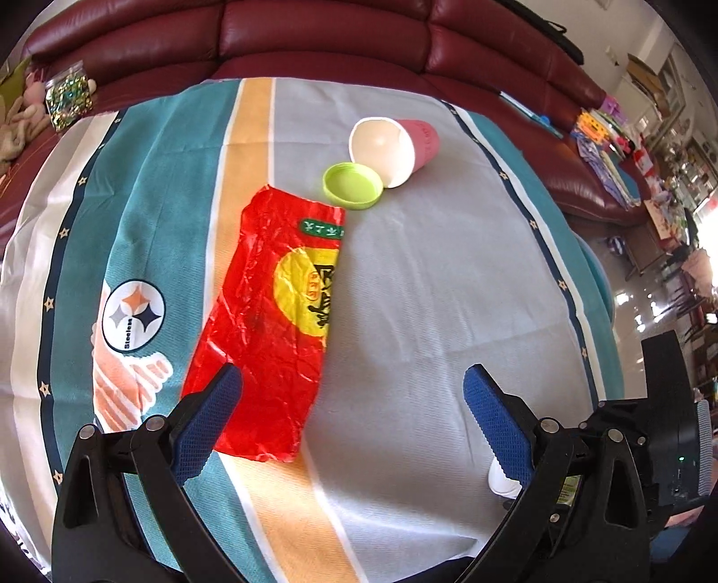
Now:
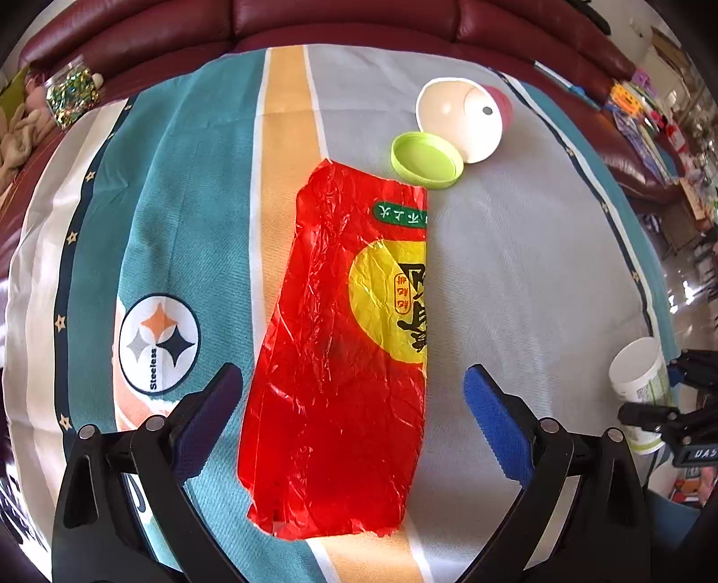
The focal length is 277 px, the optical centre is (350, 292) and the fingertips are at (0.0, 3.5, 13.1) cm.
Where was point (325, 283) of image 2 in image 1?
[257, 276]
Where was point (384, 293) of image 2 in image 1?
[300, 285]
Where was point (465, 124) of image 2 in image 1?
[392, 155]
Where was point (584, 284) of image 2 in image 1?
[496, 289]
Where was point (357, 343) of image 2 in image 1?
[276, 319]
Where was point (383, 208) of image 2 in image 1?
[307, 224]
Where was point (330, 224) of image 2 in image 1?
[264, 234]
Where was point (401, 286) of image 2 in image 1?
[313, 281]
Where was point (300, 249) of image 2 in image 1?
[241, 250]
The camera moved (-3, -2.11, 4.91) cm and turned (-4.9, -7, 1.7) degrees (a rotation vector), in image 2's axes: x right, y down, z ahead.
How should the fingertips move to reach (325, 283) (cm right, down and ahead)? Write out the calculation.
In image 1: (257, 276)
Lens distortion: too large to triangulate
Estimated depth ≈ 13.9 cm
Right of the camera = (x − centre x) × depth ÷ focal length = (325 − 350) × 13.9 ÷ 277 = -1.3 cm
Down from the camera = (y − centre y) × depth ÷ focal length = (283 − 292) × 13.9 ÷ 277 = -0.5 cm
Offset = (right, down, depth) − fingertips = (-1.3, -0.5, 13.9) − (0.0, 3.5, 13.1) = (-1.3, -4.0, 0.8) cm
If I closed now, would that point be between the fingertips? no
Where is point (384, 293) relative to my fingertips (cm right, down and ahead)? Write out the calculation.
In image 1: (300, 285)
Lens distortion: small
Without the rotation = (300, 285) rotated by (4.9, 7, -1.7) degrees = (334, 262)
Shift in x = 334 − 384 = -50 px
Pixels from centre = 334 − 350 = -16 px
Depth = (focal length × move right − pixels from centre × move ahead) ÷ shift = (277 × (-3) − (-16) × 4.91) ÷ (-50) = (-831 − (-78.56)) ÷ (-50) = -752.44 ÷ (-50) = 15.0 cm
Right of the camera = (x − centre x) × depth ÷ focal length = (384 − 350) × 15.0 ÷ 277 = 1.8 cm
Down from the camera = (y − centre y) × depth ÷ focal length = (293 − 292) × 15.0 ÷ 277 = 0.1 cm
Offset = (right, down, depth) − fingertips = (1.8, 0.1, 15.0) − (0.0, 3.5, 13.1) = (1.8, -3.4, 1.9) cm
If I closed now, would that point be between the fingertips? no
